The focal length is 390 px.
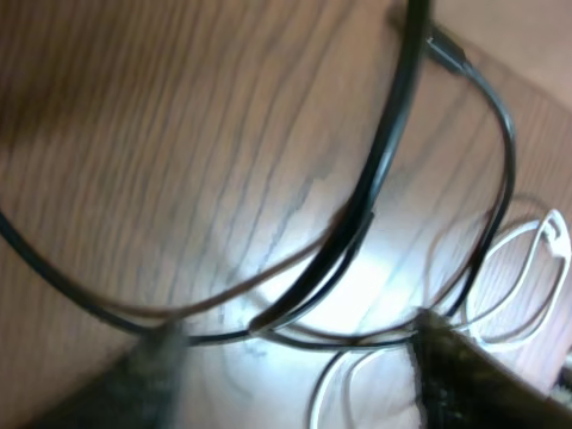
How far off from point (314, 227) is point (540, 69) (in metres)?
0.148

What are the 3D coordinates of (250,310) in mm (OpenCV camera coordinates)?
(-17, 47, 191)

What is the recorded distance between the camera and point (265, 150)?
0.174 meters

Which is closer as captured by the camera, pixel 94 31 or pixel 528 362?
pixel 94 31

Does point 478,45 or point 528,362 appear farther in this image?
point 528,362

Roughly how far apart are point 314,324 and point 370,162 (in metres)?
0.090

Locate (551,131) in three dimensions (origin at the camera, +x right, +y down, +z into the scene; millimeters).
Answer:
(165, -52, 237)

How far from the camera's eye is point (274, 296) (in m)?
0.194

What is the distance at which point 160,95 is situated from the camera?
15.3 centimetres

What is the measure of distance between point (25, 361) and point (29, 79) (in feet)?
0.367

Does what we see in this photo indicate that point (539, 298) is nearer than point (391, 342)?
No

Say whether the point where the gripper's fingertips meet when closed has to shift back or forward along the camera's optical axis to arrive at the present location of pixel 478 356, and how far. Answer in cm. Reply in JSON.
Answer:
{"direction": "back", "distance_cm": 2.6}

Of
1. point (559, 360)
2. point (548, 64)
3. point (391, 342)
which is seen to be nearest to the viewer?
point (548, 64)

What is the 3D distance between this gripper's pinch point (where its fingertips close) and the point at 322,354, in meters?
0.128

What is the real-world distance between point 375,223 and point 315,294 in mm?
50

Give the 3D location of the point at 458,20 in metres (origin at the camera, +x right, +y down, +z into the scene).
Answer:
(0.082, -0.093, 0.182)

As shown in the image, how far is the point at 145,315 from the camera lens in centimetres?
17.3

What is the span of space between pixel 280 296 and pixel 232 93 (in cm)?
10.0

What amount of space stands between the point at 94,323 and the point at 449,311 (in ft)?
0.664

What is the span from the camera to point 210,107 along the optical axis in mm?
161

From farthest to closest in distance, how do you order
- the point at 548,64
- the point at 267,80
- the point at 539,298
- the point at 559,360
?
the point at 559,360 > the point at 539,298 > the point at 548,64 > the point at 267,80

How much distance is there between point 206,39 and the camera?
154 mm

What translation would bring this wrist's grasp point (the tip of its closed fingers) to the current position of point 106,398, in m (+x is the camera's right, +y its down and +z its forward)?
(-0.029, -0.006, -0.035)

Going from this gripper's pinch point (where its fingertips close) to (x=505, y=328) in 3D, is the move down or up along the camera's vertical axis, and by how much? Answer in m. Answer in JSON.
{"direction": "down", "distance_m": 0.046}

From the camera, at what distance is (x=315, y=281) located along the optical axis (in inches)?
7.89

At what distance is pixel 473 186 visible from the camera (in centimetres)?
22.5

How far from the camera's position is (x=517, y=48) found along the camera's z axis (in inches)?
7.46
